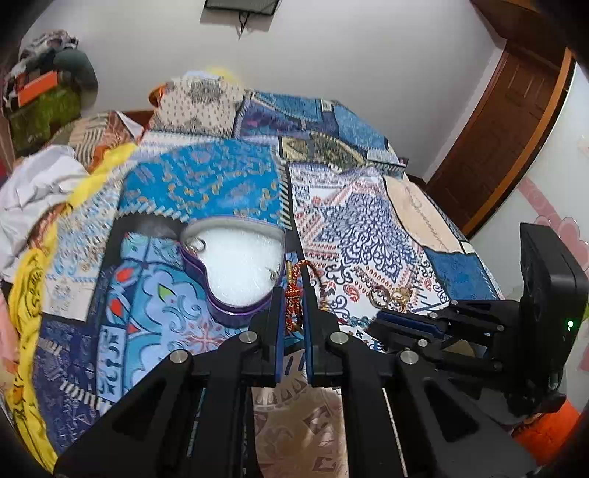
Prompt: Which is closer to the camera if you compare the spot at column 123, row 290 and the spot at column 237, row 64?
Response: the spot at column 123, row 290

Prompt: Please tell me the depth of the spot at column 296, row 154 as seen from the camera.
Response: 43.6 centimeters

Prompt: Check if the spot at column 459, row 159 is closer to camera than the spot at column 426, row 330. Answer yes or no.
Response: no

Prompt: how far away is the spot at column 461, row 129 from the camera in this shot
Response: 154.6 centimeters

Prompt: Along the viewing direction, how far away is the spot at column 164, row 339?
Response: 14.4 centimeters

